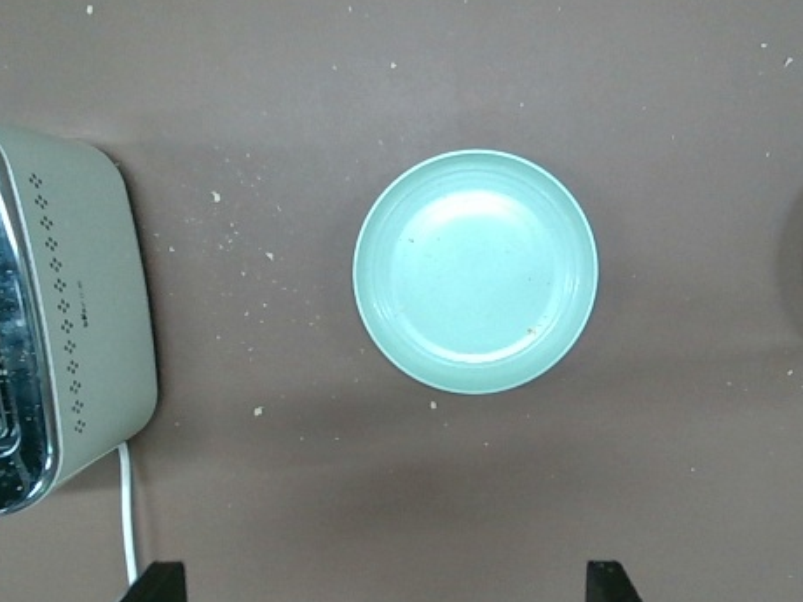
Query: If the toaster were pushed to the right in the image, would it end up nearer the photo's centre?
Options: no | yes
Result: yes
Query: Assuming grippers parked at each side edge of the image and the closer one picks things up, will the right gripper pick up the toaster?
Options: yes | no
Result: no
